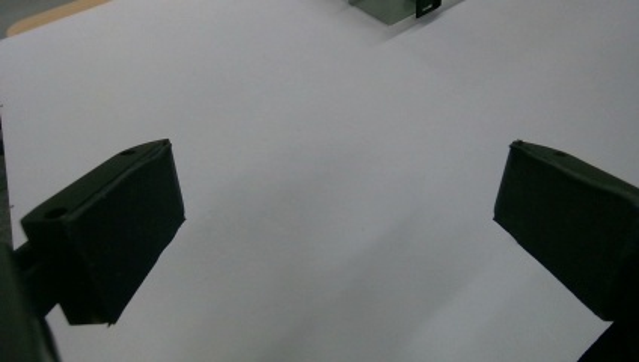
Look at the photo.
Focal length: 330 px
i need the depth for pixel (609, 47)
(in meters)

0.247 m.

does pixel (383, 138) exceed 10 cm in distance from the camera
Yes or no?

Yes.

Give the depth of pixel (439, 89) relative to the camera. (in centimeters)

23.9 cm.

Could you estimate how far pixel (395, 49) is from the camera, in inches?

10.7 in.

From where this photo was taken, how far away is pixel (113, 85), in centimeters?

27.7 cm.

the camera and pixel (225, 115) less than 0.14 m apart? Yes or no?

No.

